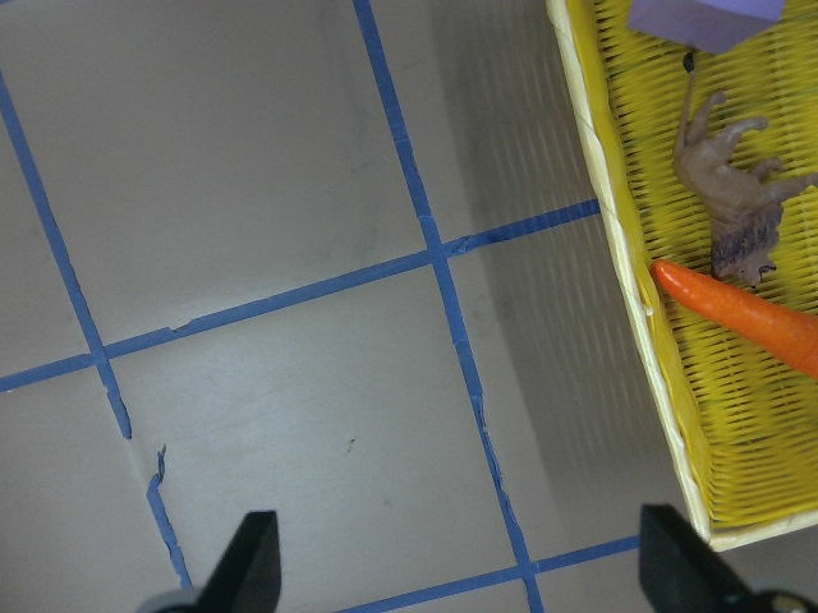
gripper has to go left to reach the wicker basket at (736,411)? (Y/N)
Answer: N
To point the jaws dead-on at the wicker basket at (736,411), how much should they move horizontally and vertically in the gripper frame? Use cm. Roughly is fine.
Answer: right by 20 centimetres, then down by 3 centimetres
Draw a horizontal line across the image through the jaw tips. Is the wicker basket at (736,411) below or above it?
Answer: above
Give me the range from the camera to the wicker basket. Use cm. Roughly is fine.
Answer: 39 centimetres
